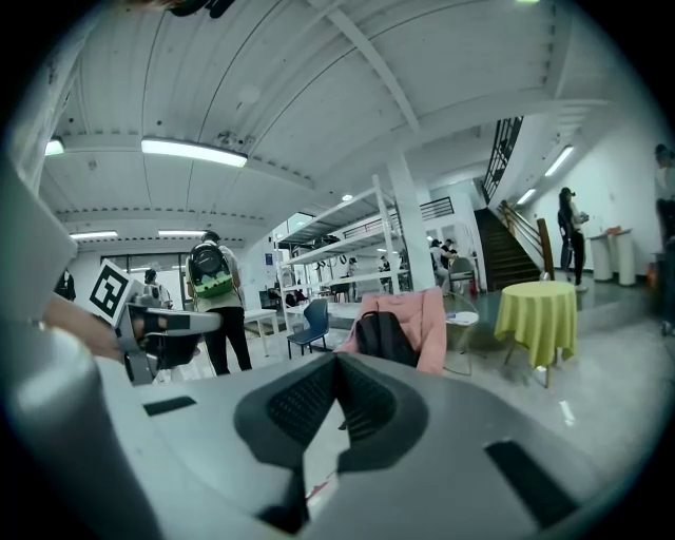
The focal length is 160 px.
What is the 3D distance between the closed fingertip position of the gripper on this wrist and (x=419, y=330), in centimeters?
111.3

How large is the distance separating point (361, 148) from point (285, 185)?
1.493 meters

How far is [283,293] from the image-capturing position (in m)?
2.620

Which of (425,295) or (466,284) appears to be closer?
(425,295)

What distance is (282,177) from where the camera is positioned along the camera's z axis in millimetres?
2197

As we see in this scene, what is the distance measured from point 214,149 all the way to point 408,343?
8.154ft

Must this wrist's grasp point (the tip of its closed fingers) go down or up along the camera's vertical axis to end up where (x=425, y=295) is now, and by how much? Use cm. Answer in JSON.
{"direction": "down", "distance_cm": 13.7}

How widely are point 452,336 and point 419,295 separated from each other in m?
0.977

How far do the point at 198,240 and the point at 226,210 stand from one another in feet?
6.885

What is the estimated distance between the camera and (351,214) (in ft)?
6.846

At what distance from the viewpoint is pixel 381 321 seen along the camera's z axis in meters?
0.944

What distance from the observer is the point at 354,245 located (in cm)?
207.3

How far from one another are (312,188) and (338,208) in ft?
4.160

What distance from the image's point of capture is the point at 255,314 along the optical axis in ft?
5.961

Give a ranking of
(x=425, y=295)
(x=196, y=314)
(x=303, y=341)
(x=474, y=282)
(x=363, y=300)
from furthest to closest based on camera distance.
(x=474, y=282)
(x=303, y=341)
(x=363, y=300)
(x=425, y=295)
(x=196, y=314)

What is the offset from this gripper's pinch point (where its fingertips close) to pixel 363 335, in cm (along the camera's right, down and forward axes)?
(15.7, 33.7, 79.0)

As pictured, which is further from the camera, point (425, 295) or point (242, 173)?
point (242, 173)

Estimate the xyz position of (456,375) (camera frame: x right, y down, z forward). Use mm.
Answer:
(1072, 960, 1082)

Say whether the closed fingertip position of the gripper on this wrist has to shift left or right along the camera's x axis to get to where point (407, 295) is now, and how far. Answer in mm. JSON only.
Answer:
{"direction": "right", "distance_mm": 552}

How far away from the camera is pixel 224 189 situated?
2287 mm

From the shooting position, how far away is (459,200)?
305.4cm

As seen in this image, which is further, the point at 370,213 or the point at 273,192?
the point at 273,192

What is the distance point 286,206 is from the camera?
10.983ft

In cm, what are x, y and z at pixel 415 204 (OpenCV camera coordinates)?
(89.4, -77.1, 165.9)

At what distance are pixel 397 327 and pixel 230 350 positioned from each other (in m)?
2.985

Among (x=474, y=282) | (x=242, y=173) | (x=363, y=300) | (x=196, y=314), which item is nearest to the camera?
(x=196, y=314)

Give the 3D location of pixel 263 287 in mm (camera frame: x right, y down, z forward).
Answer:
(-2572, 587, 5134)
